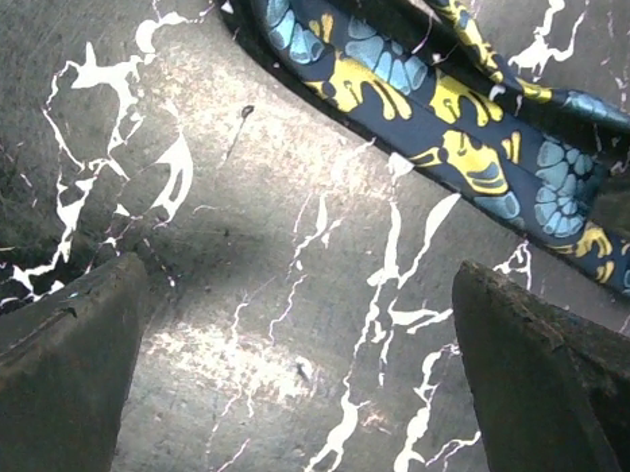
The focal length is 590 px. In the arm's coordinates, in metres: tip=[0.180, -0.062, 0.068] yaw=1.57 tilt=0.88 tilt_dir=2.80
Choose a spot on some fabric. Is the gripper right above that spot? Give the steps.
Fabric: at (529, 177)
Spot straight below the gripper: (237, 243)
Error right in the image ≈ 0.120 m
Error up in the image ≈ 0.023 m
Image right, in the arm's axes = (cos(yaw), sin(yaw)) = (cos(1.57), sin(1.57)) = (0.001, 1.000)
Image up, in the arm's axes = (-sin(yaw), cos(yaw)) = (-1.000, 0.001)
Move = error right × image right + error up × image up = 0.120 × (0.001, 1.000) + 0.023 × (-1.000, 0.001) = (-0.023, 0.120) m
New position = tip + move = (0.180, -0.062) + (-0.023, 0.120) = (0.157, 0.058) m
Distance to move = √((-0.023)² + 0.120²) = 0.122 m
Lined up (within 0.02 m)? 0.122 ≥ 0.02, so no
